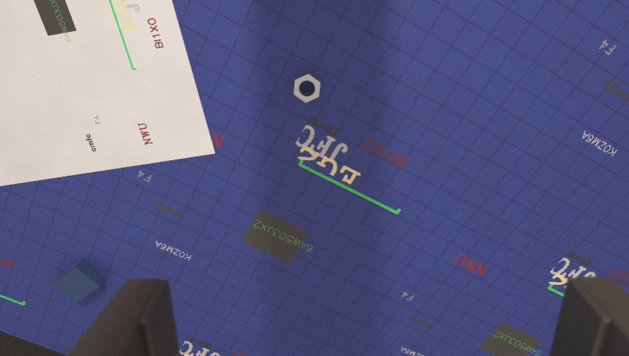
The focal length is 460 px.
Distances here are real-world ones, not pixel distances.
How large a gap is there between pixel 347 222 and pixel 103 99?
0.225 meters

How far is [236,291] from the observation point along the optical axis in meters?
0.445

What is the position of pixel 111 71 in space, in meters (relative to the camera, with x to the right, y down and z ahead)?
(-0.156, -0.082, 0.354)

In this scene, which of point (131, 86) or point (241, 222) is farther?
point (241, 222)

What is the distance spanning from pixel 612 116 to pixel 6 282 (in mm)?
559

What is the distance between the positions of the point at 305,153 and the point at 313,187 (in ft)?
0.106

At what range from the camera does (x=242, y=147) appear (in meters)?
0.380

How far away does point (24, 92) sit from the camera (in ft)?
1.189

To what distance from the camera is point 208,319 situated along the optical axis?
1.512ft

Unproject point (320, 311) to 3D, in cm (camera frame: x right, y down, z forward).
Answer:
(0.6, 13.2, 45.4)

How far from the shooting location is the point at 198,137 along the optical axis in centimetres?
37.6

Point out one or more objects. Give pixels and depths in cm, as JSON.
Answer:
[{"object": "block", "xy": [78, 281], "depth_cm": 42.4}, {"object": "nut", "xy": [303, 94], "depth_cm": 35.1}]

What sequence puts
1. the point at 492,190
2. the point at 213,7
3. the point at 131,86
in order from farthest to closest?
the point at 492,190 > the point at 131,86 > the point at 213,7

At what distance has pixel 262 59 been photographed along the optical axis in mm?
348

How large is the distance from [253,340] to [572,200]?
0.330 m

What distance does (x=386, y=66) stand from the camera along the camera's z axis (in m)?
0.349

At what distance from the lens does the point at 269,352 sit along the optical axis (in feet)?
1.572

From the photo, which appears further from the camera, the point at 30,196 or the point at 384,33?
the point at 30,196
